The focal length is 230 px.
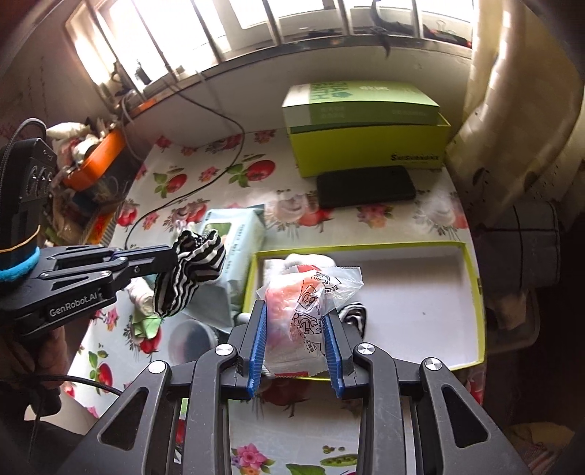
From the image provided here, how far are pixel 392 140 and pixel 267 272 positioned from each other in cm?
28.3

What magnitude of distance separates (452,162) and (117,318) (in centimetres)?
74.2

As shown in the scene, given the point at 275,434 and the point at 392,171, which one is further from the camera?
the point at 392,171

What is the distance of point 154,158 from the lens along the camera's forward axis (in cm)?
52.4

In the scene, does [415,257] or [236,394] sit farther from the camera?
[415,257]

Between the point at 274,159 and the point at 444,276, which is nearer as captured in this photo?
the point at 444,276

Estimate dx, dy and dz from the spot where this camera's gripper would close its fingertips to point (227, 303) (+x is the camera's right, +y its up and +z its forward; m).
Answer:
(-0.079, -0.029, 0.127)

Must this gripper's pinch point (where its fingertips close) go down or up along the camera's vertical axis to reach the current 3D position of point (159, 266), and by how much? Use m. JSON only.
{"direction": "up", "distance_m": 0.023}

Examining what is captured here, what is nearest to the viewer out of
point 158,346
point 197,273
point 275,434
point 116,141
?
point 197,273

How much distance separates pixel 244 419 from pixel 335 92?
19.28 inches

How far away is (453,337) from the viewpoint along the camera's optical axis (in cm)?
20.1

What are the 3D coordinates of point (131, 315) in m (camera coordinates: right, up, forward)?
(-0.317, -0.132, 0.346)

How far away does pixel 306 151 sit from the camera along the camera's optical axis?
35.0 cm

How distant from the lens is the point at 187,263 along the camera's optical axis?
0.171m

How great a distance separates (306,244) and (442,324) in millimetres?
217

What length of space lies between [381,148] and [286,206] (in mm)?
190

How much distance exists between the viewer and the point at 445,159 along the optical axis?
0.346 m

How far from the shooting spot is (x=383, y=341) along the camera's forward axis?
0.227 meters

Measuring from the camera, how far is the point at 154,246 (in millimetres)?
157

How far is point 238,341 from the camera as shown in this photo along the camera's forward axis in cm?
8.7

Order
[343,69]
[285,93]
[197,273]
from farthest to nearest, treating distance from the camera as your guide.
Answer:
1. [285,93]
2. [343,69]
3. [197,273]

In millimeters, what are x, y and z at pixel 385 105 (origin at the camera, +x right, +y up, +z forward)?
(136, 208, 259)

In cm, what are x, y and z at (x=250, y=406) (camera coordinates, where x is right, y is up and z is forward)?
(-5.2, -19.8, 22.7)

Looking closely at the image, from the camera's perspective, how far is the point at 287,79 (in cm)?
38.2

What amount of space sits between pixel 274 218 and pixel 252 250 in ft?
0.289

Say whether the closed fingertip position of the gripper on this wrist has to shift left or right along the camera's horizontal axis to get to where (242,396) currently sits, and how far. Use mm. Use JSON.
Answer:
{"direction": "left", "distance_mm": 18}

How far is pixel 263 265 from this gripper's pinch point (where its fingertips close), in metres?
0.174
